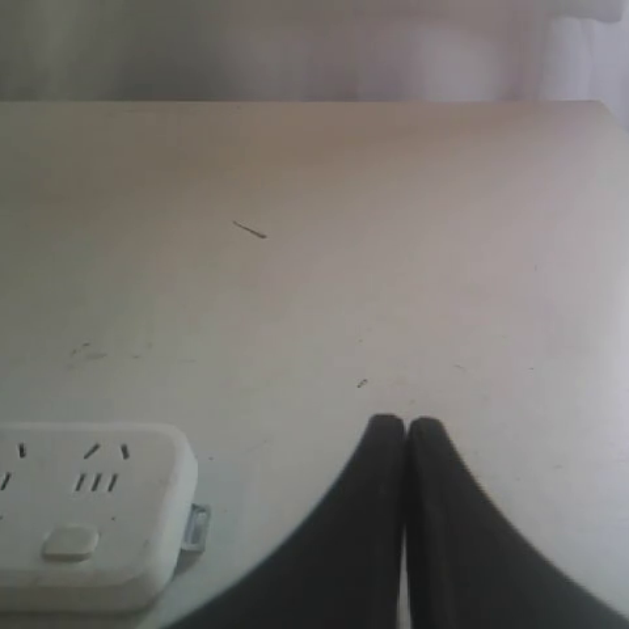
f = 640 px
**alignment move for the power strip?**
Left: 117 millimetres, then down: 88 millimetres

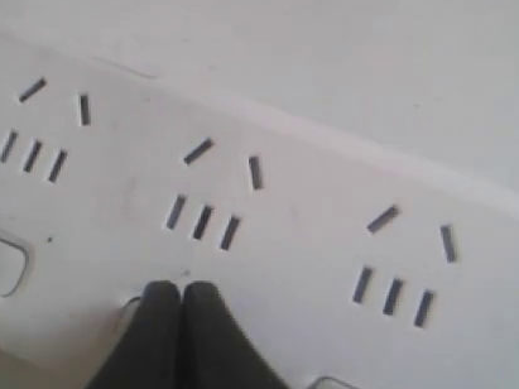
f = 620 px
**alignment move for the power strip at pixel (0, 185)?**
Left: 32 millimetres, then up: 31 millimetres

